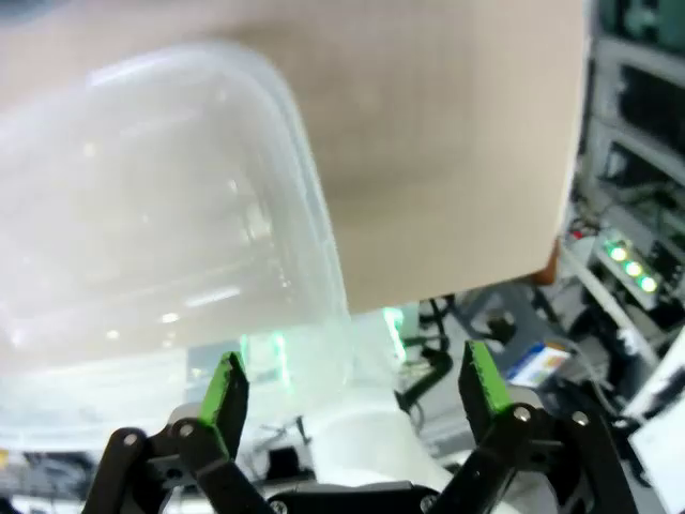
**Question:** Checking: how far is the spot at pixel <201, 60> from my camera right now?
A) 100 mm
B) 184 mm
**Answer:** B

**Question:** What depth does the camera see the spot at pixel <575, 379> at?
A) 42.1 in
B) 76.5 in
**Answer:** B

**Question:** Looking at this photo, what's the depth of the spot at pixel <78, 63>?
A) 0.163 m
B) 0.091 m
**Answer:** A

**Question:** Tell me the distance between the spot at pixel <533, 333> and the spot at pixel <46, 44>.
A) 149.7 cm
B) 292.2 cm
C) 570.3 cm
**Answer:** A

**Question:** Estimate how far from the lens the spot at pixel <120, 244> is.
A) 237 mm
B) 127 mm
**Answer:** A

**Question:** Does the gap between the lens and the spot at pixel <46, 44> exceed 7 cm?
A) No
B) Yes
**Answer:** B

